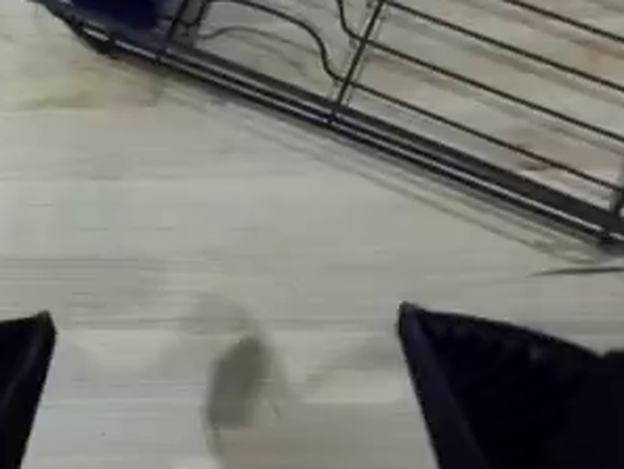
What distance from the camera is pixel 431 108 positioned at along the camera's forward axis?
1.537 feet

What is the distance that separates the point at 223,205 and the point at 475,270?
15.0 cm

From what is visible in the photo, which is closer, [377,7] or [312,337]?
[312,337]

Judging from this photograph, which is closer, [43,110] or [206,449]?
[206,449]

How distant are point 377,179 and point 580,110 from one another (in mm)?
122

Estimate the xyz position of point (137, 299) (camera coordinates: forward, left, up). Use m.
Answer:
(0.447, 0.104, -0.039)

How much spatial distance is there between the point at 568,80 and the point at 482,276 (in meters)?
0.126

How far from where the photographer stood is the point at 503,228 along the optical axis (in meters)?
0.457

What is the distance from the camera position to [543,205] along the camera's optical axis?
451 millimetres

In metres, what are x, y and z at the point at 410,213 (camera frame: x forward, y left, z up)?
(0.458, -0.056, 0.012)

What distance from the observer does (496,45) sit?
0.476 metres

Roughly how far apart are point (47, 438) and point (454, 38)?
0.338m

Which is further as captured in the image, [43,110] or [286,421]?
[43,110]

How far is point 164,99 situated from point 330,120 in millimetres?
103

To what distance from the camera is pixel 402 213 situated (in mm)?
458

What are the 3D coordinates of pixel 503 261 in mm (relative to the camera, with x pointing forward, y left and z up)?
(453, -107, -16)

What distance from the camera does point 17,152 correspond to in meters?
0.463

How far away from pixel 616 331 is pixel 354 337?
143 millimetres

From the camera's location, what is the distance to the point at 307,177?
461 millimetres

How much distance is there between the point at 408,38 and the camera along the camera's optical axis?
0.477m

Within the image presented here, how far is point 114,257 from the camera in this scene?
452mm
